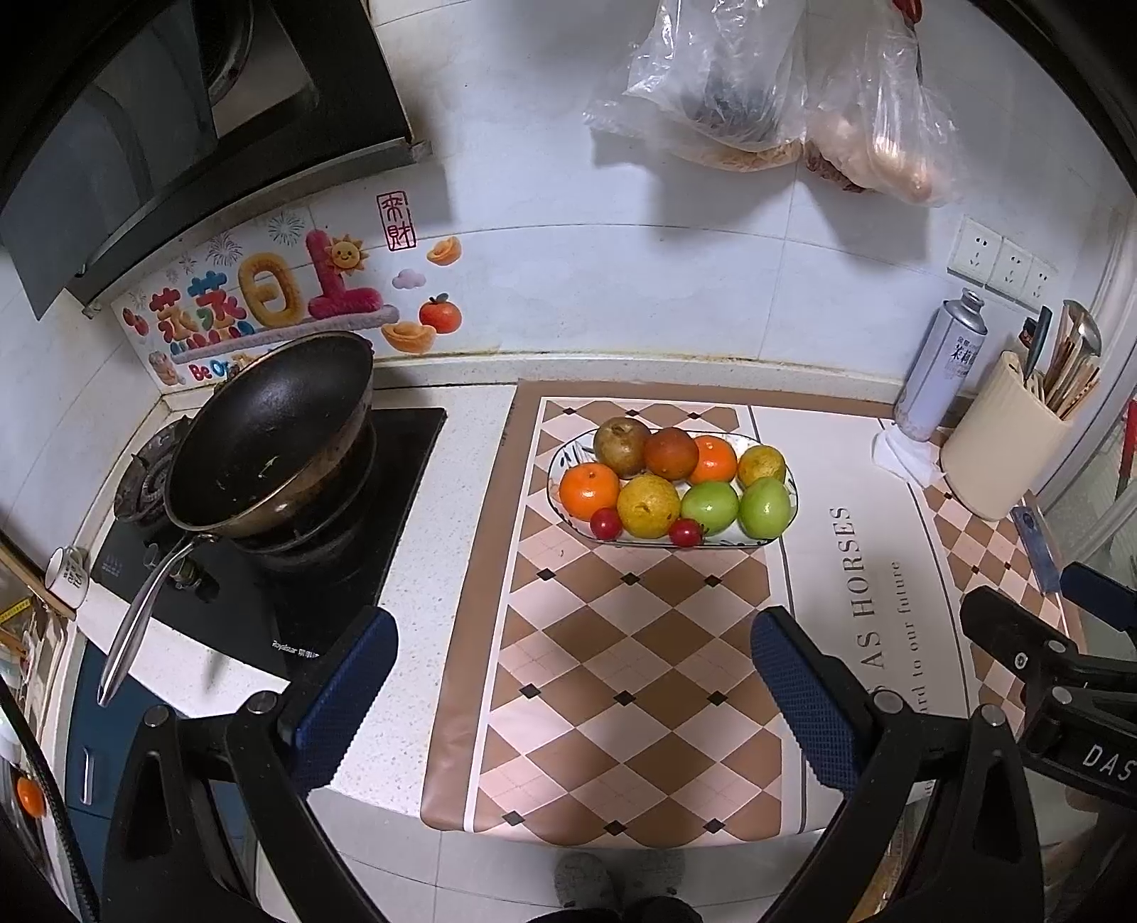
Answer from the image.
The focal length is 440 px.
The photo shows the oval white plate at (x=725, y=539), relative to the black wok, on the right.
For the black wok to get to the dark red fruit at (x=671, y=456), it must be dragged across the image to the right.
